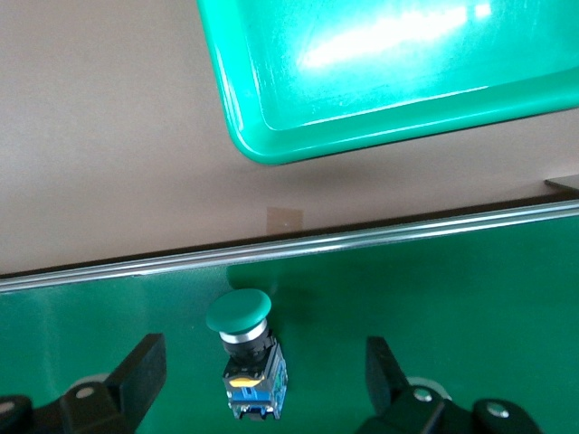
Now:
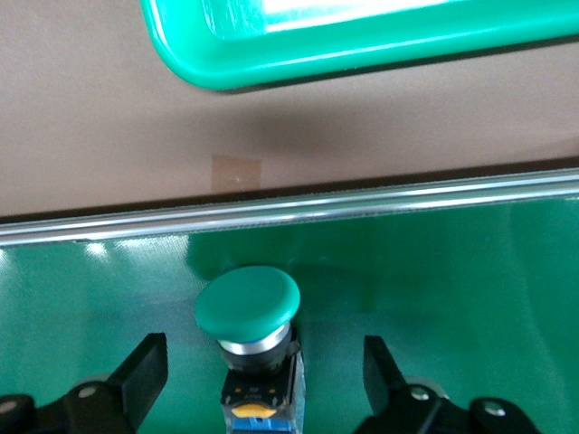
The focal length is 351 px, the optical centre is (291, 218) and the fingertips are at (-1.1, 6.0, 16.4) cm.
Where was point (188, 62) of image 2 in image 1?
[254, 148]
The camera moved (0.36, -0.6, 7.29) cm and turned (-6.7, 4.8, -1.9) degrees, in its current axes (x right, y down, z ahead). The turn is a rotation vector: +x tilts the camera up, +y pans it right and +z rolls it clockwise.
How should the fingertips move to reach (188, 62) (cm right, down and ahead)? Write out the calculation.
Same point in image 1: (254, 148)
Lens distortion: small
Without the rotation = (254, 148) rotated by (6.7, -4.8, 1.9) degrees = (225, 101)
Parallax in y = 101 - 62 = 39 px
Pixels from centre = 101 - 218 = -117 px
Depth = (focal length * move down - pixels from centre * move ahead) / parallax = (351 * (-0.6) - (-117) * 7.29) / 39 = (-210.6 - (-852.93)) / 39 = 642.33 / 39 = 16.5 cm
Right of the camera = (x - centre x) * depth / focal length = (188 - 291) * 16.5 / 351 = -4.8 cm
Down from the camera = (y - centre y) * depth / focal length = (62 - 218) * 16.5 / 351 = -7.3 cm
Offset = (right, down, depth) - fingertips = (-4.8, -7.3, 16.5) - (-1.1, 6.0, 16.4) = (-3.7, -13.3, 0.1) cm
Between the fingers? no
